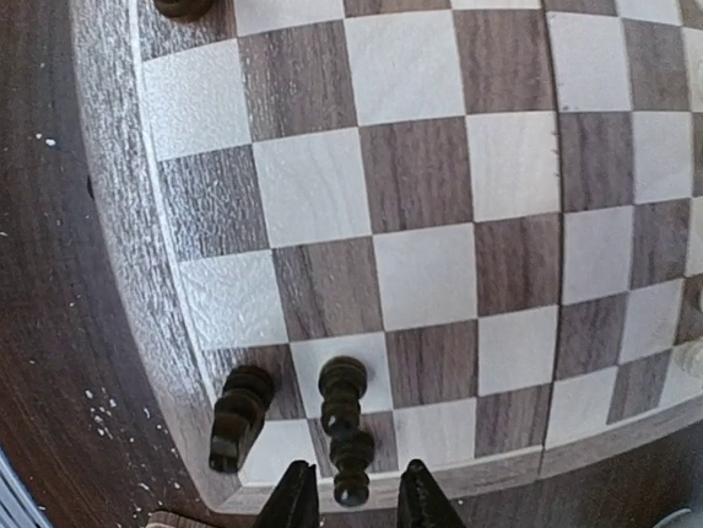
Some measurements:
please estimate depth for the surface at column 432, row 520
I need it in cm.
6.5 cm
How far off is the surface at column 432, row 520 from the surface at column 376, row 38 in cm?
11.3 cm
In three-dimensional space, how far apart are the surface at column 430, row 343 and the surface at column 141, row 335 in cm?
9.6 cm
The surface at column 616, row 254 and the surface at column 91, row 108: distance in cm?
17.5 cm
